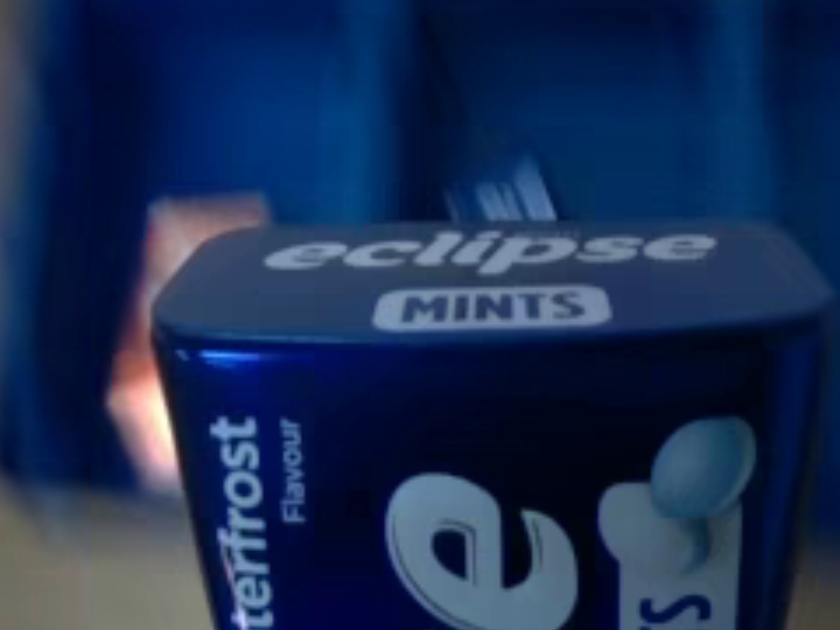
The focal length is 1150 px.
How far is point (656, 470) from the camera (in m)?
0.063
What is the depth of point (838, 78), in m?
0.371
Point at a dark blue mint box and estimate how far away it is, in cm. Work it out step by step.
Position in the image: (495, 411)
Edge pixels: (208, 579), (789, 579)
Apparent size = 789 − 208 = 581 px
Physical size ≈ 3.4 cm
Depth = focal length × physical size / apparent size = 1150 × 3.4 / 581 = 6.7 cm
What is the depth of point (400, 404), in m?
0.063
